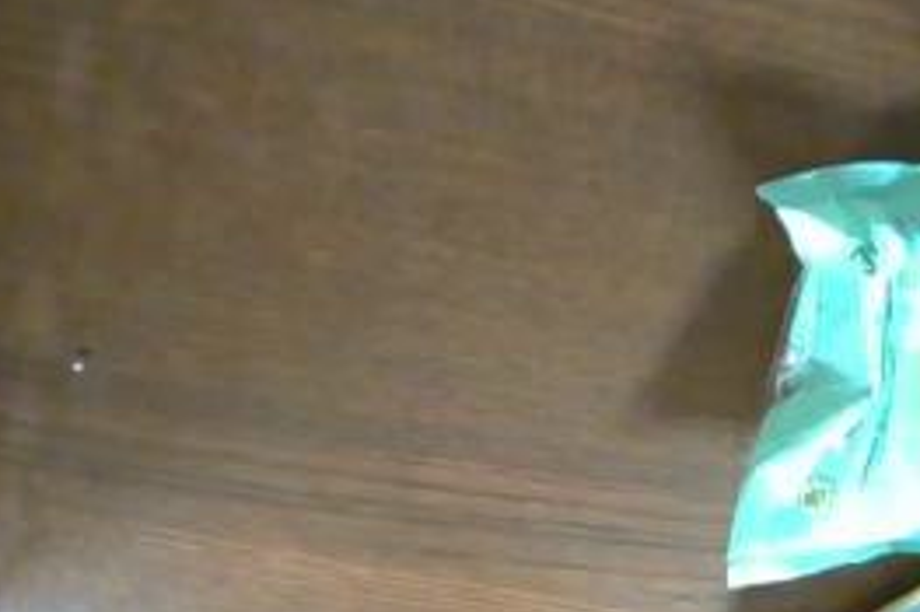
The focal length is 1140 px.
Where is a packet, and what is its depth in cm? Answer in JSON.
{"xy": [848, 501], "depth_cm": 31.7}
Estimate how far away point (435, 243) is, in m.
0.341
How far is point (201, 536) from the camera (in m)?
0.353
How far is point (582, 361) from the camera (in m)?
0.349
